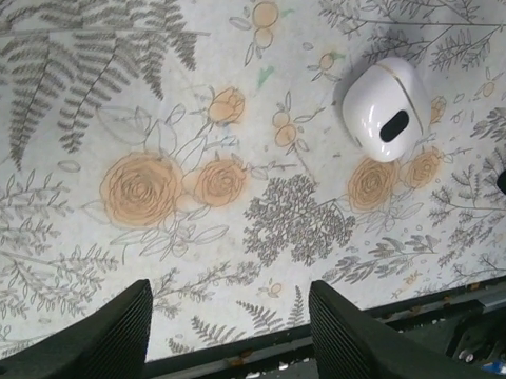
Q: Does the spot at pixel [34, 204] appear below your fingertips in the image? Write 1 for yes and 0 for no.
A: 0
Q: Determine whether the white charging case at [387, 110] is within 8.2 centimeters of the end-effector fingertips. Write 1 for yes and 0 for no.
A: 0
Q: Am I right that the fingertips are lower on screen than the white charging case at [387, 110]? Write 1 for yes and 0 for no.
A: 1
